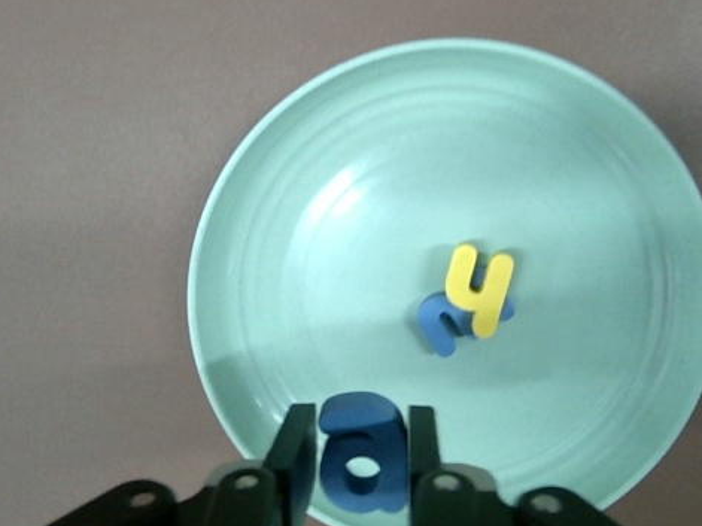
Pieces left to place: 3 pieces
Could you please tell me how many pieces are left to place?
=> There are 3 pieces left to place.
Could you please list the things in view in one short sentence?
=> I can see a plate, a yellow character, two blue characters and a black gripper on a plain surface.
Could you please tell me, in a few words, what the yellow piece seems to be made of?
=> Plastic or foam, it seems
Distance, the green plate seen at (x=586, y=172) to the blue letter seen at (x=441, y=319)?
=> Looks like 8.1 centimetres.
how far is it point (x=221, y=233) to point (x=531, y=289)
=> Close to 12.5 centimetres.
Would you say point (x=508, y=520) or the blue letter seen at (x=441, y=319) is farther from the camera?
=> I'd go with the blue letter seen at (x=441, y=319).
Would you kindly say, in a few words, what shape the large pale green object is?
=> Round, like a circle
